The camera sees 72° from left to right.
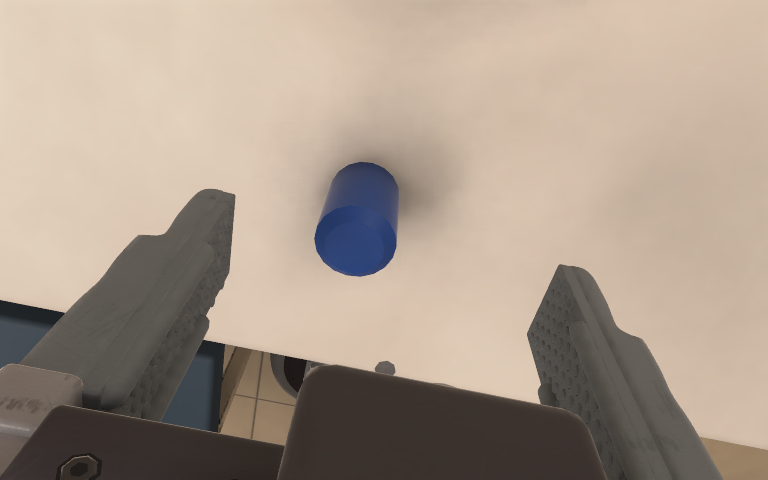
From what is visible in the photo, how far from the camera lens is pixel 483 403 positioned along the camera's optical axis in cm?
5.5

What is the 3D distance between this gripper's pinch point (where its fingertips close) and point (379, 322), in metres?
0.090

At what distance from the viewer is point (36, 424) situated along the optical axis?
0.074 meters

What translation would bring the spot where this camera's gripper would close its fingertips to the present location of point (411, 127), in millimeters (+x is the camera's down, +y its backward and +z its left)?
(-50, -38, -8)

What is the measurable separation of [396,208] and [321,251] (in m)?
0.033

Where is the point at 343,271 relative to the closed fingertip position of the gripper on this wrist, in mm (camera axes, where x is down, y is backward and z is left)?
(2, -22, 16)

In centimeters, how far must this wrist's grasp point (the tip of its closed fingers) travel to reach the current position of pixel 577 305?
5.4

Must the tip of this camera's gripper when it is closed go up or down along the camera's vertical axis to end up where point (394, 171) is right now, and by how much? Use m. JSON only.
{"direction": "up", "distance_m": 0.035}

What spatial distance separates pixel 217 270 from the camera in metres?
0.145

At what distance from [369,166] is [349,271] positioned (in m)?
0.045

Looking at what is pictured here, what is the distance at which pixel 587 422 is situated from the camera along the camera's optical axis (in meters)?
0.119

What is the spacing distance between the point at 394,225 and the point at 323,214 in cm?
2.4

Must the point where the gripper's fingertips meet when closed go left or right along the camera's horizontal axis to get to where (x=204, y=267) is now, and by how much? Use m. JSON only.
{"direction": "left", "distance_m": 0.043}

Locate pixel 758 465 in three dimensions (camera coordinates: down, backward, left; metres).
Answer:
(0.585, -1.362, -0.971)

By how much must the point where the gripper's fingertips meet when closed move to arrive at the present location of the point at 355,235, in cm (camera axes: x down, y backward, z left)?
(-1.0, -1.4, 1.1)

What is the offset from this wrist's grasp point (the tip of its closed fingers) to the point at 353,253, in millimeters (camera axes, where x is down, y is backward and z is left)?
(-4, -17, 12)

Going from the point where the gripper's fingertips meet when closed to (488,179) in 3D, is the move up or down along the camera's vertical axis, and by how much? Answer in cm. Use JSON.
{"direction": "up", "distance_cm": 3.2}

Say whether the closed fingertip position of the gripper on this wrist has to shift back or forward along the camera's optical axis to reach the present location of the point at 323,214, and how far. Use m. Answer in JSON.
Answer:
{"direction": "forward", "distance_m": 0.019}

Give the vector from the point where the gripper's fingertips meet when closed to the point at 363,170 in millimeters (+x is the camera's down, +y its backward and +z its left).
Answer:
(-34, -38, 10)

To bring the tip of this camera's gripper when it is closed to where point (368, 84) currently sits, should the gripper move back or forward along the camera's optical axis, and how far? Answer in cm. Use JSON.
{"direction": "forward", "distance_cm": 3.1}
